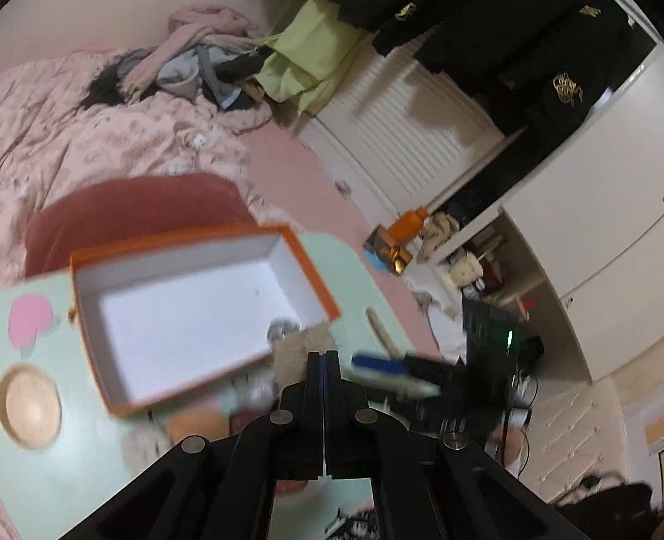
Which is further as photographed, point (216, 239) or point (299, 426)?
point (216, 239)

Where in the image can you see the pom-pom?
(292, 354)

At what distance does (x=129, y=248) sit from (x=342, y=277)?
331mm

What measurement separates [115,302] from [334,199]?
0.807 metres

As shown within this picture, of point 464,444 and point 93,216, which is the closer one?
point 464,444

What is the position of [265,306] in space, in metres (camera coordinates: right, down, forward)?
(-0.078, 0.042, 0.324)

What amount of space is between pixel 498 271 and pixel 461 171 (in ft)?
1.408

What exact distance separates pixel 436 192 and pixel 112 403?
36.52 inches

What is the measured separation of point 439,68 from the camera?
0.595 metres

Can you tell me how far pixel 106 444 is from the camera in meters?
0.141

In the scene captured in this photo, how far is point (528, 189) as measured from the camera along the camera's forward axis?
603 mm

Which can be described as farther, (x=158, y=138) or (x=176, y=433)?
(x=158, y=138)

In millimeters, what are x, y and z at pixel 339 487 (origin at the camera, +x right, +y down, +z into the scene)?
(10, 228, 234)

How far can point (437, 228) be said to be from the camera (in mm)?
846

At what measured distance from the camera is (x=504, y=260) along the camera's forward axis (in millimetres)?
950

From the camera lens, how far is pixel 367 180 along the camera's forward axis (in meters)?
0.970

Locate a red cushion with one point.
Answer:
(138, 210)

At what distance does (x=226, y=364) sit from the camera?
0.253 m

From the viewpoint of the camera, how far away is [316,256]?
1.498 feet
